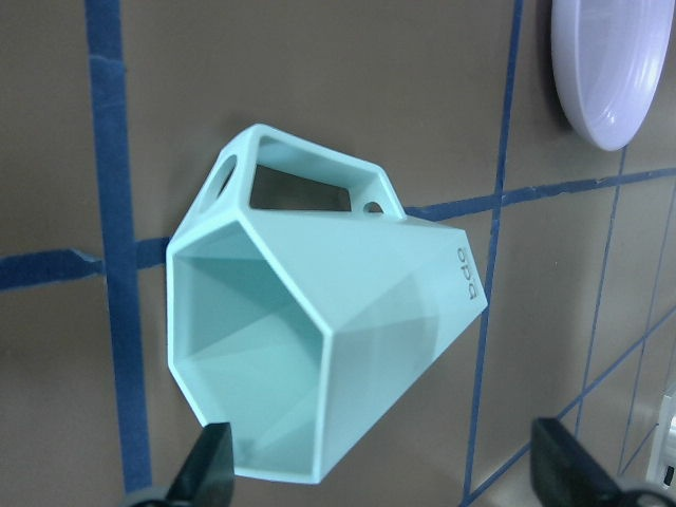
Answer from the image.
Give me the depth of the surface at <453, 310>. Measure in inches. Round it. It's 7 inches away.
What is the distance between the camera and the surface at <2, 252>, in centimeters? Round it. I'd say 13 centimeters.
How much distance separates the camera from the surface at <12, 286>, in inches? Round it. About 5 inches from the camera.
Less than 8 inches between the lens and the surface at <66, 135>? yes
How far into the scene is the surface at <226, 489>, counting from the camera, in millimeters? About 139 millimeters.
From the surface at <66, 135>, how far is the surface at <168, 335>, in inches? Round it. 3 inches or so.
